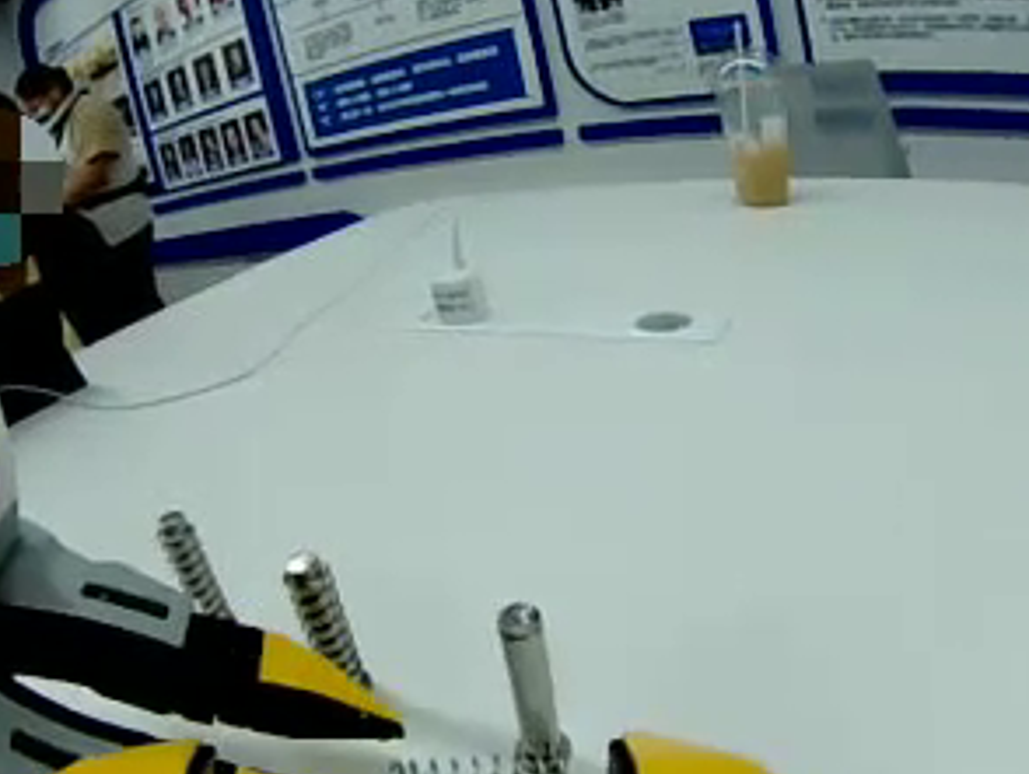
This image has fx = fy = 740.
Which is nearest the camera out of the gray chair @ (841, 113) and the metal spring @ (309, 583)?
The metal spring
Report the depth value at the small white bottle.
Approximately 58.3 centimetres
